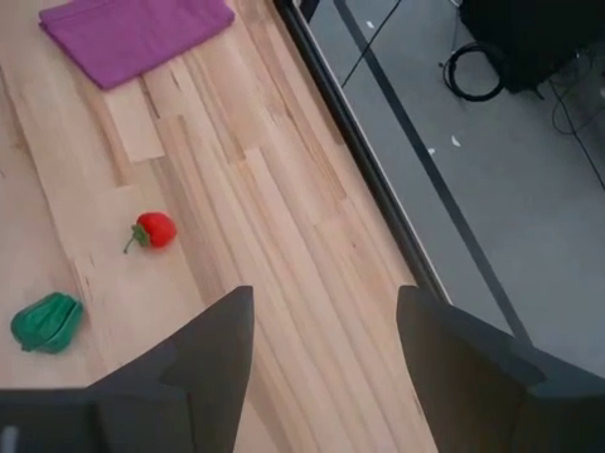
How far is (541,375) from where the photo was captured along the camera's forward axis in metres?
0.061

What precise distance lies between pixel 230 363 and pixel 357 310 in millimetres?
459

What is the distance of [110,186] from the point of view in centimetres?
44.9

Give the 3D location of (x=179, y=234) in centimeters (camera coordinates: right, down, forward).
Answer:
(-14.1, 0.9, 46.2)

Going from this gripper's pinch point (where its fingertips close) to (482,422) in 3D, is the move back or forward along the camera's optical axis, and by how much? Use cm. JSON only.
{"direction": "back", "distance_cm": 4.1}

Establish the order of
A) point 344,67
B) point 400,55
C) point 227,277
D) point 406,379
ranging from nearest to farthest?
point 227,277 < point 406,379 < point 344,67 < point 400,55

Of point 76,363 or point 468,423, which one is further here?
point 76,363

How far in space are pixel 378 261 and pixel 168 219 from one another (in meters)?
0.281

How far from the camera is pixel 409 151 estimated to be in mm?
1842

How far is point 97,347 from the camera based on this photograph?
395 mm

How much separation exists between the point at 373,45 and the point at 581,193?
1.395m

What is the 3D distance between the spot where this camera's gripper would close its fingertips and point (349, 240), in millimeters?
443

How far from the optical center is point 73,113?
45.9 cm

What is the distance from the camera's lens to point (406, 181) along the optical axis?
177.8 cm

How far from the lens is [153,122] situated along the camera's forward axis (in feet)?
1.621

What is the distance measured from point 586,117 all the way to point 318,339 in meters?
2.762

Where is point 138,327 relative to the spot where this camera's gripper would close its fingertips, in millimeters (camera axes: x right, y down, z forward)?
(-178, 86, 305)

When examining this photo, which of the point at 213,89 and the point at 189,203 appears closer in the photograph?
the point at 189,203

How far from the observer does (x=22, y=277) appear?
0.388m

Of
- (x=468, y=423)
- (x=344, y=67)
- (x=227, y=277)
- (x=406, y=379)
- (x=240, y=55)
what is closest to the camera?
(x=468, y=423)

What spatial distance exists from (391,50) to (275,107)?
5.504ft

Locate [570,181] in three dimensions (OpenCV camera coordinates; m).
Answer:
(1.459, -0.243, 2.237)

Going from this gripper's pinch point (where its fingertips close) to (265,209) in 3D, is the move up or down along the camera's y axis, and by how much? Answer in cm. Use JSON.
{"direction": "up", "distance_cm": 4.0}

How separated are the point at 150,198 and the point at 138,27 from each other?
239mm

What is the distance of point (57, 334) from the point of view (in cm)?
35.2

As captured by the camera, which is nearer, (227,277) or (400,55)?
(227,277)

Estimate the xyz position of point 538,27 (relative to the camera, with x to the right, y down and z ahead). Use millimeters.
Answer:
(1186, -1002, 2057)
